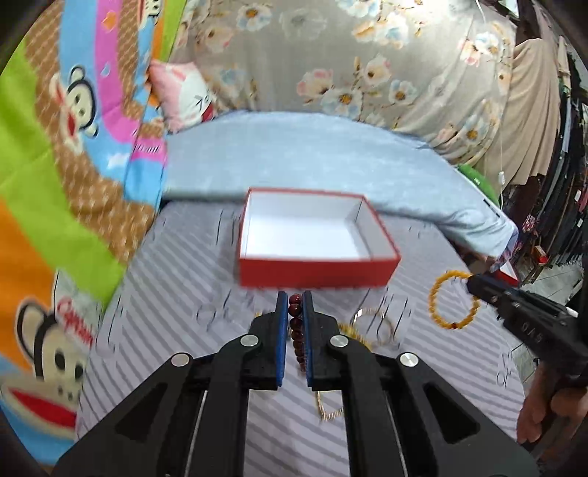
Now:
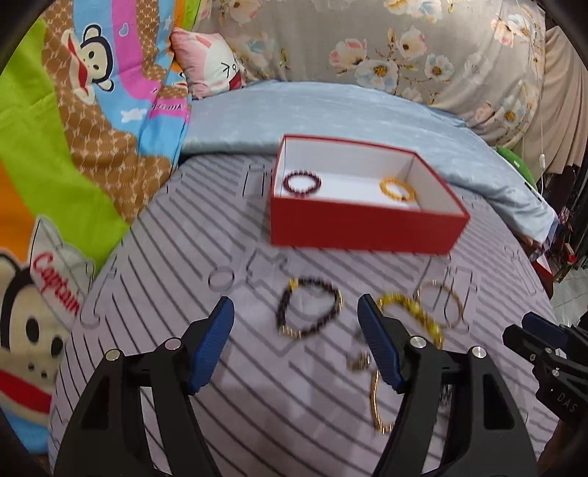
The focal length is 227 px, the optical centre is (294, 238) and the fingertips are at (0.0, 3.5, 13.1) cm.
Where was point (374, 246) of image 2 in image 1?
[321, 284]
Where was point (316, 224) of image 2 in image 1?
[274, 273]
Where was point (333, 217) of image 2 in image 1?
[286, 268]
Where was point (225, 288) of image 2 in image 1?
[209, 321]
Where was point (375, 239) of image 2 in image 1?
[322, 280]
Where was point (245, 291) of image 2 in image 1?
[224, 323]
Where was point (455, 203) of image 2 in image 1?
[391, 246]
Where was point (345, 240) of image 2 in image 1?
[298, 281]
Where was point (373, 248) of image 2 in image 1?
[321, 286]
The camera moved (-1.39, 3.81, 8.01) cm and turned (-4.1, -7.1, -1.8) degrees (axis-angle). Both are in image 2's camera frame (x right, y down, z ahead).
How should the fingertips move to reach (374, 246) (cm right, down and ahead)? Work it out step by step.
Same point in image 1: (321, 284)
Lens distortion: too large to triangulate
Depth by eye ≈ 23.8 cm
Right of the camera ≈ 8.8 cm
Down from the camera ≈ 0.8 cm
Offset = (right, down, depth) - fingertips = (8.8, 0.8, 23.8) - (0.0, 3.5, 13.1) = (8.8, -2.7, 10.7) cm
If I closed now, would that point be between the fingertips? no
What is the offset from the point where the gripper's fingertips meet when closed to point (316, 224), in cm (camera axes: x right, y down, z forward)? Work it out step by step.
Same point in image 1: (274, 273)
Lens distortion: small
Without the rotation = (274, 273) rotated by (4.1, 7.1, 1.8) degrees = (301, 256)
Parallax in y = 256 - 224 = 32 px
Pixels from centre = 256 - 238 = 18 px
Depth = (focal length * move down - pixels from centre * move ahead) / parallax = (227 * 3.81 - 18 * 8.01) / 32 = (864.87 - 144.18) / 32 = 720.69 / 32 = 22.5 cm
Right of the camera = (x - centre x) * depth / focal length = (316 - 294) * 22.5 / 227 = 2.2 cm
Down from the camera = (y - centre y) * depth / focal length = (224 - 238) * 22.5 / 227 = -1.4 cm
Offset = (right, down, depth) - fingertips = (2.2, -1.4, 22.5) - (0.0, 3.5, 13.1) = (2.2, -4.9, 9.4) cm
If I closed now, would that point be between the fingertips? no
